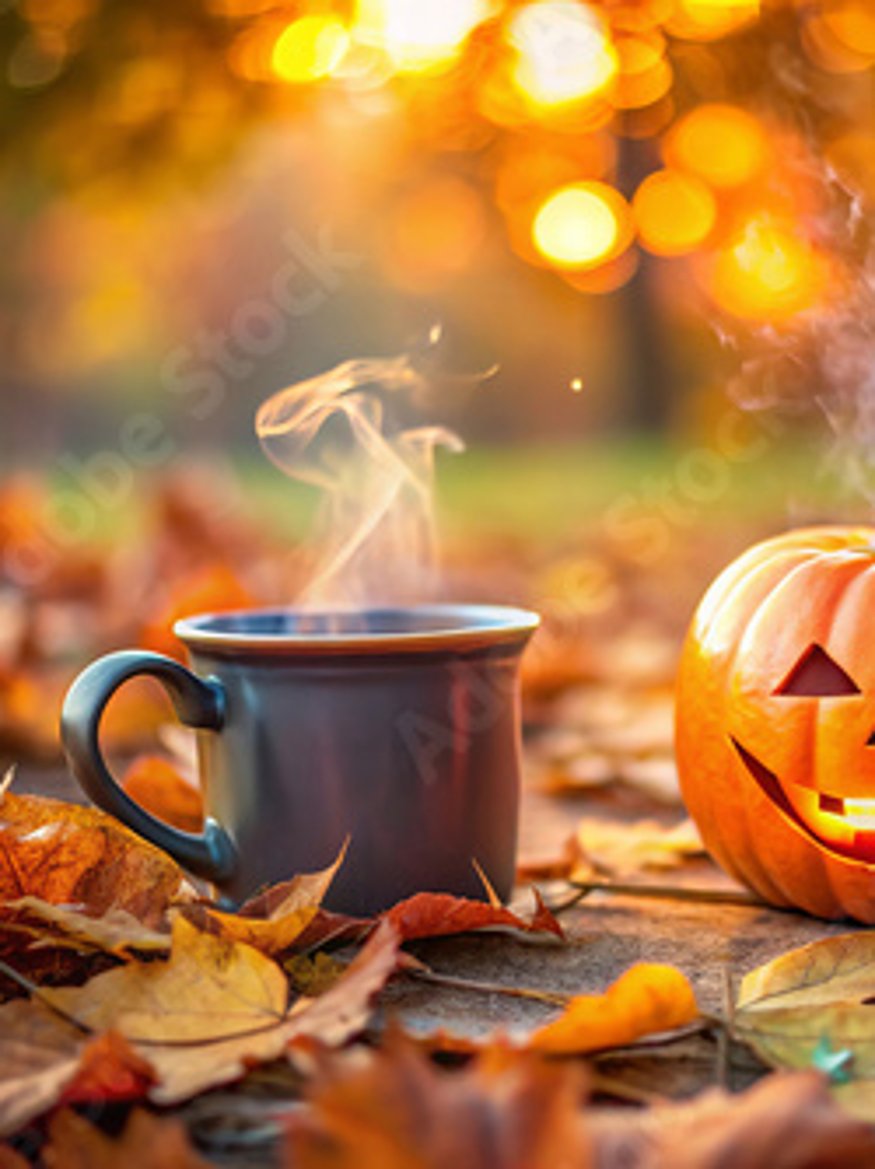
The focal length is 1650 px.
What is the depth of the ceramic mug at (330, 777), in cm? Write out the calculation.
Edges: (64, 753), (520, 753)
Physical size: about 11.1 cm
Size in the image = 520 - 64 = 456 px
Depth = focal length * physical size / size in the image = 1650 * 11.1 / 456 = 40.2 cm
